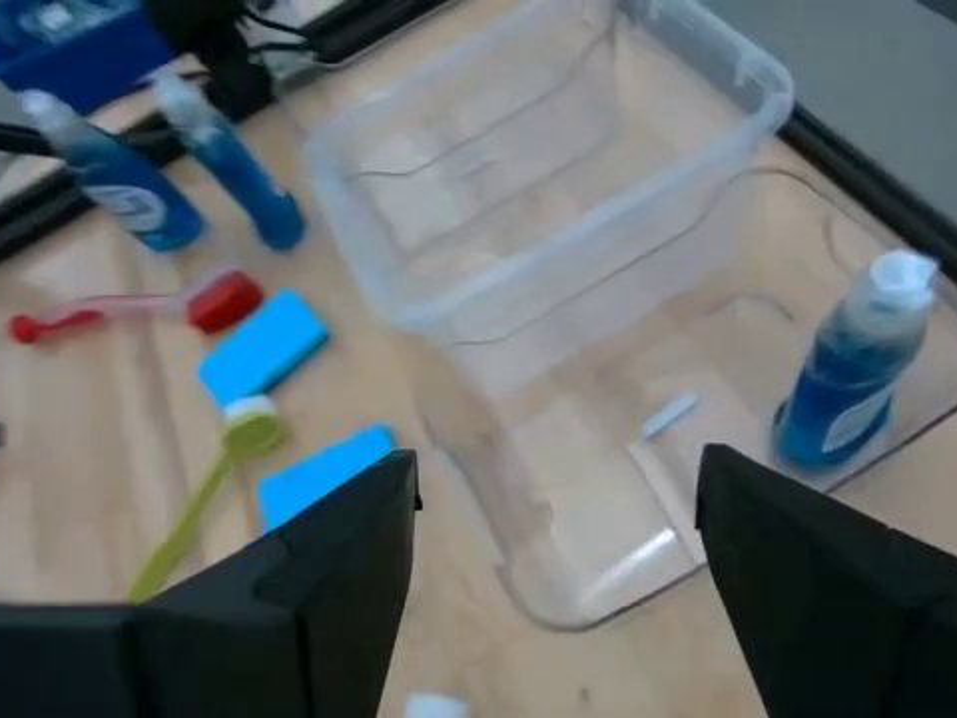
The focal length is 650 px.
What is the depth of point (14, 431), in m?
0.571
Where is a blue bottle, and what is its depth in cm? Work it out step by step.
Position in the image: (204, 130)
Edge pixels: (160, 74), (297, 243)
Size in the image = sqrt((297 - 160)^2 + (243 - 74)^2) = 218 px
True size ≈ 16.6 cm
Distance = focal length * true size / size in the image = 650 * 16.6 / 218 = 49.5 cm
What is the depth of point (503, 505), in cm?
41.9
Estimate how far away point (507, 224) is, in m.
0.532
